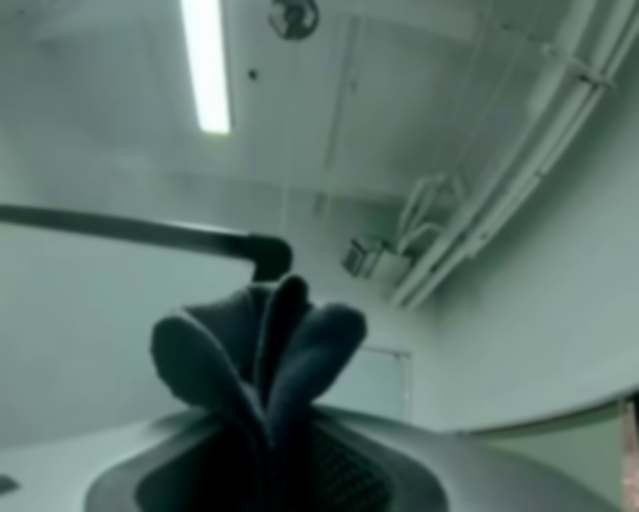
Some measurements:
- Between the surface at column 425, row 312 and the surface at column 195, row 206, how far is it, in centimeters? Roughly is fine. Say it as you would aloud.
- Two hundred forty-one centimetres
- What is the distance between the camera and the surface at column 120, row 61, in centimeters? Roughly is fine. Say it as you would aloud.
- One hundred sixty centimetres
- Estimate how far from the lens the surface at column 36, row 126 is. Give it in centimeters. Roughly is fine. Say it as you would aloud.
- One hundred forty-eight centimetres
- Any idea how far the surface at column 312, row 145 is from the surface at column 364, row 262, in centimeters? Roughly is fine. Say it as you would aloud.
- One hundred ten centimetres
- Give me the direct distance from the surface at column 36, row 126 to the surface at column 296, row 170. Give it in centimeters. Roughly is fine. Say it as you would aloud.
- Two hundred forty-five centimetres
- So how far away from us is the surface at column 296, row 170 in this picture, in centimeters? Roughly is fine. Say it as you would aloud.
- Two hundred forty-seven centimetres
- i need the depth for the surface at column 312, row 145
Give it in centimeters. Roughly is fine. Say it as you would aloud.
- Two hundred twenty-five centimetres
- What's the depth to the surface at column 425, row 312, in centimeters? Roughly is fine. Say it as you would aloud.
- Two hundred forty centimetres
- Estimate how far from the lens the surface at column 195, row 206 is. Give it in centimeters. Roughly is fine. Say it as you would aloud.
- Two hundred fifty-two centimetres
